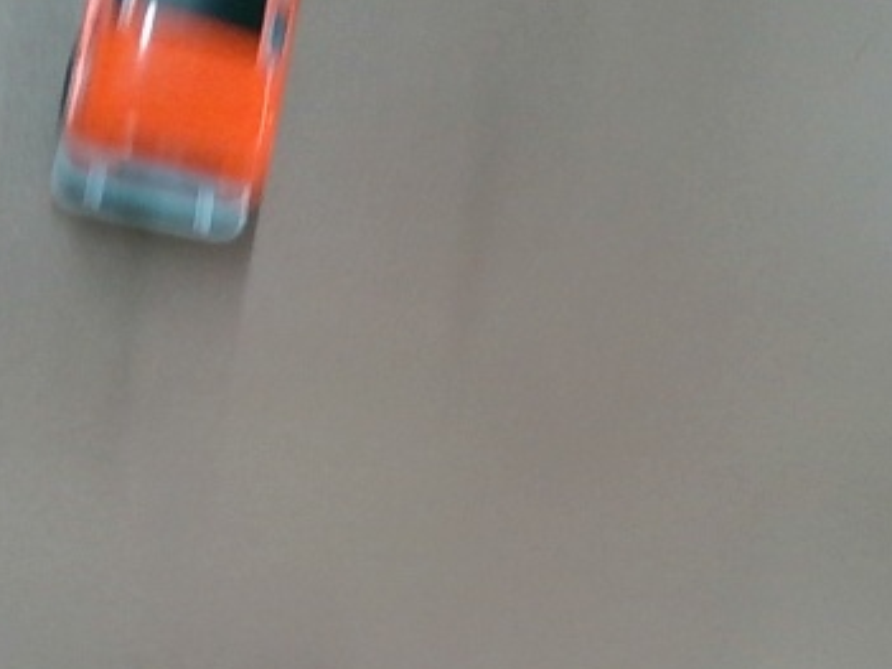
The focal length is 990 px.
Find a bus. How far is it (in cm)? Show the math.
Position in the image: (191, 41)
Edge pixels: (82, 12), (292, 50)
Size in the image = √((292 - 82)² + (50 - 12)²) = 213 px
Physical size ≈ 5.0 cm
Distance from the camera = focal length · physical size / size in the image = 990 · 5.0 / 213 = 23.2 cm
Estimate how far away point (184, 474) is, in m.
0.27
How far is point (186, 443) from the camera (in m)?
0.27
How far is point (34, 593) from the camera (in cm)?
26.0
